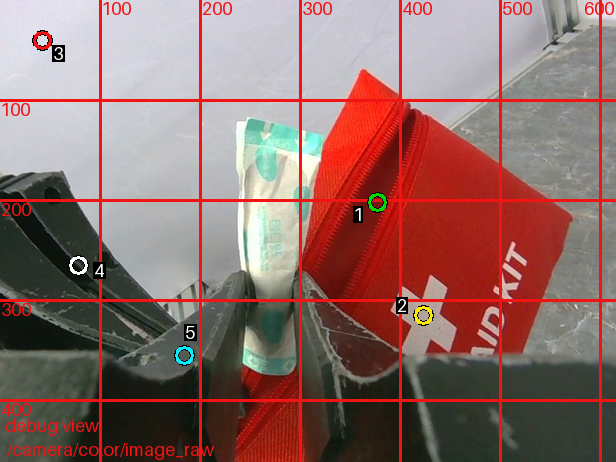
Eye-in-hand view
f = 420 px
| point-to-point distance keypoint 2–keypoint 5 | 114 mm |
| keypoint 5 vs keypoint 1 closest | keypoint 5 |
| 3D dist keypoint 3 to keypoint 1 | 497 mm |
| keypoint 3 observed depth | 461 mm |
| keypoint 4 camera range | 151 mm |
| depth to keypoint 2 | 166 mm |
